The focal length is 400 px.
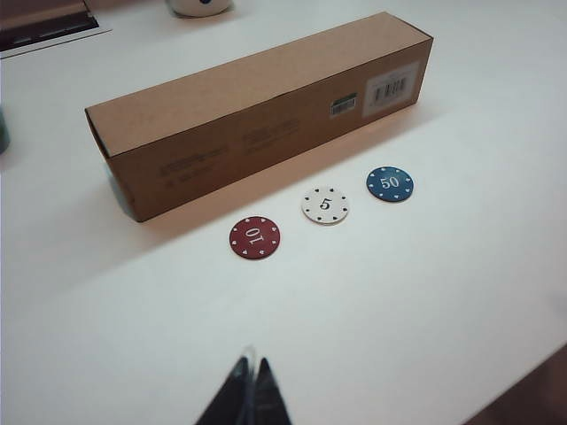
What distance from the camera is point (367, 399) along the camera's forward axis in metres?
0.23

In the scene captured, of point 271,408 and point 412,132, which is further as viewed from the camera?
point 412,132

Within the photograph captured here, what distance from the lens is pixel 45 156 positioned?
0.36 m

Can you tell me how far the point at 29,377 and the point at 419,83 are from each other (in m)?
0.39

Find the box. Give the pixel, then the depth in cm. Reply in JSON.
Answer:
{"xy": [267, 107], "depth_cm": 30.5}

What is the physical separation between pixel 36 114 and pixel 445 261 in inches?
15.60

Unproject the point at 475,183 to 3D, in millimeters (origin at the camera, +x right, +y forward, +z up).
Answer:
(153, 336, 25)

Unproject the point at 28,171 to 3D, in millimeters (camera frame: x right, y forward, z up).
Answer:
(-224, 346, 36)

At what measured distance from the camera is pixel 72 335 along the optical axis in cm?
25.5

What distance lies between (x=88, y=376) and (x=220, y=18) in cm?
44.5

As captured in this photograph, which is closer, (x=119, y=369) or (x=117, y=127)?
(x=119, y=369)

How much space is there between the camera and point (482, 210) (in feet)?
1.04

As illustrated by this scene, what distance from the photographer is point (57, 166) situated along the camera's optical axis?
1.147 feet

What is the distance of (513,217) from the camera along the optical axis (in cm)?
31.4

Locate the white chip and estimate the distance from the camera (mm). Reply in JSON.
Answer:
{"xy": [324, 205], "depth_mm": 319}

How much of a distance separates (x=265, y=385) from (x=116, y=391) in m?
0.19

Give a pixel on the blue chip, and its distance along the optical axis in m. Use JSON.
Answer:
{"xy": [390, 185], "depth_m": 0.333}

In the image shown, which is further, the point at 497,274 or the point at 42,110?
the point at 42,110

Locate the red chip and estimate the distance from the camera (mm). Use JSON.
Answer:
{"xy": [253, 237], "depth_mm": 300}

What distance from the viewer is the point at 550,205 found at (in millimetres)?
321

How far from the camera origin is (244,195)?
32.8 centimetres
